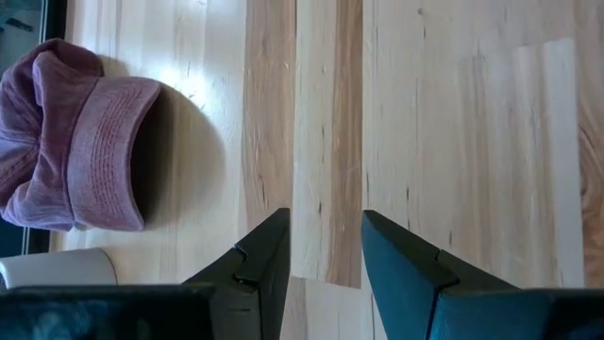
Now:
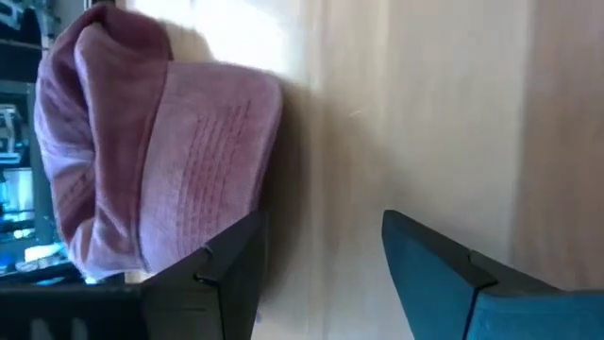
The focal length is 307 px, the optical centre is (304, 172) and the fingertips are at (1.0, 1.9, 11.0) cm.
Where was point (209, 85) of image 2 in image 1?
[122, 85]
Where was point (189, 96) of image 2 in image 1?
[108, 91]
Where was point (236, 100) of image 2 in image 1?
[133, 91]
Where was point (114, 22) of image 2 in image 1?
[63, 51]
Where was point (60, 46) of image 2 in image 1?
[22, 62]
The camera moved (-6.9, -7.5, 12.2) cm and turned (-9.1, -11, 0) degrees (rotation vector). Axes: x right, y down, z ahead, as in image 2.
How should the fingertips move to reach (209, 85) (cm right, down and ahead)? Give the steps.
Same point in image 1: (122, 85)
Lens distortion: small
With the camera's turn undone = (122, 85) rotated by (9.1, 11, 0) degrees = (187, 40)
Parallax in y = 40 - 85 = -45 px
Pixels from centre = 40 - 172 = -132 px
Depth = (focal length × move down - pixels from centre × move ahead) / parallax = (307 × (-7.5) - (-132) × 12.2) / (-45) = (-2302.5 - (-1610.4)) / (-45) = -692.1 / (-45) = 15.4 cm
Right of the camera = (x - centre x) × depth / focal length = (209 - 304) × 15.4 / 307 = -4.8 cm
Down from the camera = (y - centre y) × depth / focal length = (85 - 172) × 15.4 / 307 = -4.4 cm
Offset = (right, down, depth) - fingertips = (-4.8, -4.4, 15.4) - (1.0, 1.9, 11.0) = (-5.8, -6.3, 4.4) cm
Between the fingers? no
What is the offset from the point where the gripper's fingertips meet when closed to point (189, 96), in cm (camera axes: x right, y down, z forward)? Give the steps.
Same point in image 1: (108, 91)
Lens distortion: too large to triangulate
Estimated depth ≈ 15.2 cm
Right of the camera = (x - centre x) × depth / focal length = (189 - 304) × 15.2 / 307 = -5.7 cm
Down from the camera = (y - centre y) × depth / focal length = (96 - 172) × 15.2 / 307 = -3.8 cm
Offset = (right, down, depth) - fingertips = (-5.7, -3.8, 15.2) - (1.0, 1.9, 11.0) = (-6.7, -5.7, 4.2) cm
Between the fingers? no
